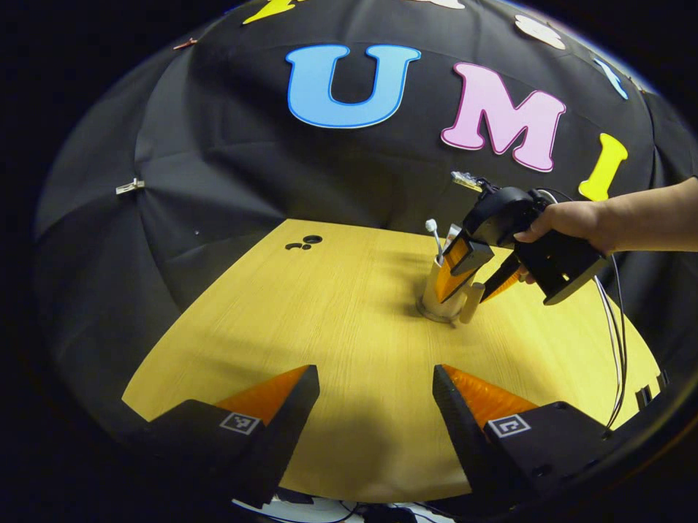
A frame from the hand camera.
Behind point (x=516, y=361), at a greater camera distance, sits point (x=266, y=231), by 438 millimeters.
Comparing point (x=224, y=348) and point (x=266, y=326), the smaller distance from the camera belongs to point (x=224, y=348).
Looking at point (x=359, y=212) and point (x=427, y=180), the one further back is point (x=359, y=212).
